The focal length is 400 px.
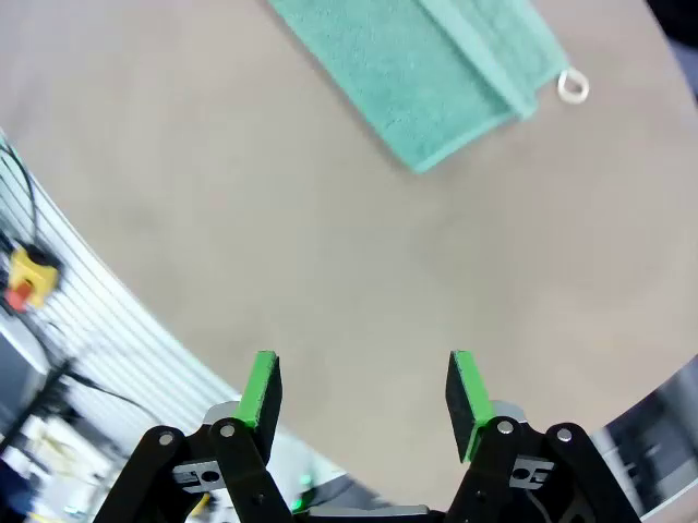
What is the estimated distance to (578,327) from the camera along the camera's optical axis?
0.37 m

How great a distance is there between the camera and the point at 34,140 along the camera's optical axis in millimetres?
313

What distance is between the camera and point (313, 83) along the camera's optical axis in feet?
0.95

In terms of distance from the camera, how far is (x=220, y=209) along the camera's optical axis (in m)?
0.34

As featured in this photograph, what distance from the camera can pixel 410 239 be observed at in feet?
1.11

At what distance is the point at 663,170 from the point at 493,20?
22.3 centimetres

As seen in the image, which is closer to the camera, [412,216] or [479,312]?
[412,216]

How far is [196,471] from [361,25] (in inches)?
12.05

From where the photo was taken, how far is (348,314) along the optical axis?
375 millimetres

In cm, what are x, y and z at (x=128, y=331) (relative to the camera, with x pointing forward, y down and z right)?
(58.0, 10.4, -36.8)

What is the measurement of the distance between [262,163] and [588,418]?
1.597 ft

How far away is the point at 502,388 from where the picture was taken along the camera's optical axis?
0.40 m

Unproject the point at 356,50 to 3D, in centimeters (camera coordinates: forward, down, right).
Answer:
(27.7, -17.1, 0.4)

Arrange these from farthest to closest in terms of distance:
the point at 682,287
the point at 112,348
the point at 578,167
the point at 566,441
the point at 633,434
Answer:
the point at 633,434, the point at 112,348, the point at 682,287, the point at 578,167, the point at 566,441

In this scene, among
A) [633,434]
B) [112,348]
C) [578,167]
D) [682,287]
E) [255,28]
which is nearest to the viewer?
[255,28]

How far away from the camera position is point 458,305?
0.36 meters

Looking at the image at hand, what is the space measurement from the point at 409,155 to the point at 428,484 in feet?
1.41

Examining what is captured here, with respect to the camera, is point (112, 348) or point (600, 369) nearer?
point (600, 369)

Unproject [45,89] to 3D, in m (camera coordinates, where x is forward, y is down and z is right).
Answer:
(0.291, -0.187, -0.317)

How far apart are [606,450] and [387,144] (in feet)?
4.60

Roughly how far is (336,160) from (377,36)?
0.354 feet

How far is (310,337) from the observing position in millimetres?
388

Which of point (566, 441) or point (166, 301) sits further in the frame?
point (166, 301)
